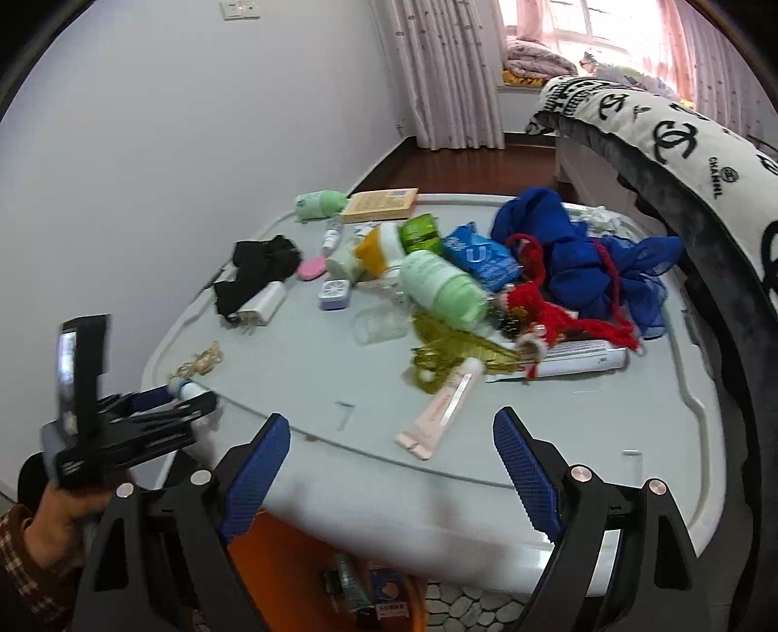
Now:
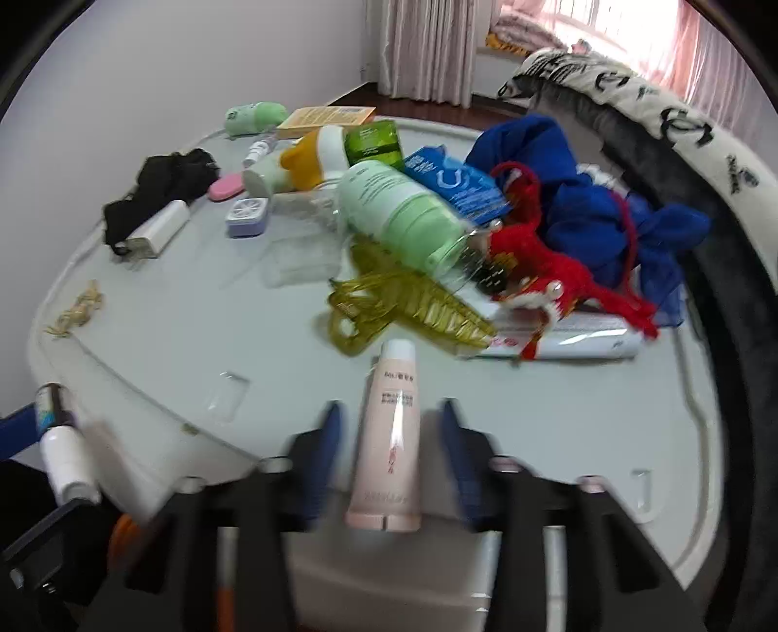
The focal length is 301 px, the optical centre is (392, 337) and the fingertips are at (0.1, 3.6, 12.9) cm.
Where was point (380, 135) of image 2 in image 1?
[423, 227]
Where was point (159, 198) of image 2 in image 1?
[260, 280]
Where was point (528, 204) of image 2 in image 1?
[535, 264]
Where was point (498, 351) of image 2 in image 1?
[513, 375]
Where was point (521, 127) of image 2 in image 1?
[522, 202]
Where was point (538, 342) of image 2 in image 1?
[537, 367]
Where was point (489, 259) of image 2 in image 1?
[508, 312]
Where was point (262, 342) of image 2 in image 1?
[361, 382]
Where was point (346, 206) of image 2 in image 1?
[407, 287]
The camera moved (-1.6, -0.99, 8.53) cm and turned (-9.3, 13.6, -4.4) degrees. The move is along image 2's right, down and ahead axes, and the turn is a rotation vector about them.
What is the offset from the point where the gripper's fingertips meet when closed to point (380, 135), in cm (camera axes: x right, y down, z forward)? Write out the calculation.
Same point in image 1: (423, 227)
Lens distortion: too large to triangulate
Depth ≈ 17.5 cm
Right of the camera ≈ -0.8 cm
Down from the camera ≈ -14.2 cm
Offset = (right, down, depth) - fingertips = (-0.8, -14.2, 17.5) - (0.1, 3.6, 12.9) = (-0.9, -17.8, 4.6) cm
Between the fingers? no
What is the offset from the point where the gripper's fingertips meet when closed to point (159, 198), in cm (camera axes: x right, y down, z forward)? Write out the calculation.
Same point in image 1: (260, 280)
Lens distortion: too large to triangulate
Depth ≈ 18.1 cm
Right of the camera ≈ -20.3 cm
Down from the camera ≈ -12.2 cm
Offset = (right, down, depth) - fingertips = (-20.3, -12.2, 18.1) - (0.1, 3.6, 12.9) = (-20.4, -15.8, 5.2) cm
Between the fingers? no
